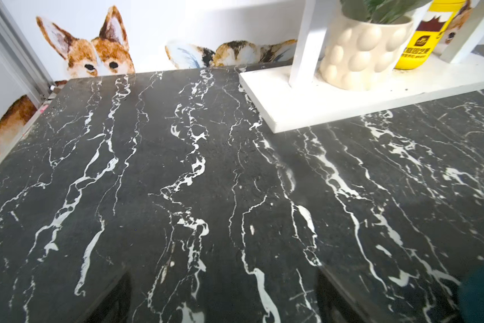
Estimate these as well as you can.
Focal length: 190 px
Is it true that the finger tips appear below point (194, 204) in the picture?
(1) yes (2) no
1
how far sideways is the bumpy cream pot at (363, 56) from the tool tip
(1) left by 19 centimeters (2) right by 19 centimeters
2
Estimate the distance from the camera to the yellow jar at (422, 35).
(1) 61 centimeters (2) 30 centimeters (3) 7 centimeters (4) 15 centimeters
2
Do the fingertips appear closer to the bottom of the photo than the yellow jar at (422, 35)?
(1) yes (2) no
1
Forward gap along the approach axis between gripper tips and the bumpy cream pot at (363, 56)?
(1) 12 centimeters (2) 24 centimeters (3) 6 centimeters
2
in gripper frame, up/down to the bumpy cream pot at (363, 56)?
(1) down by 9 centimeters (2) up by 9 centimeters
2
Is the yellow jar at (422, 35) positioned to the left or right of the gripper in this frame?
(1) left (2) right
2
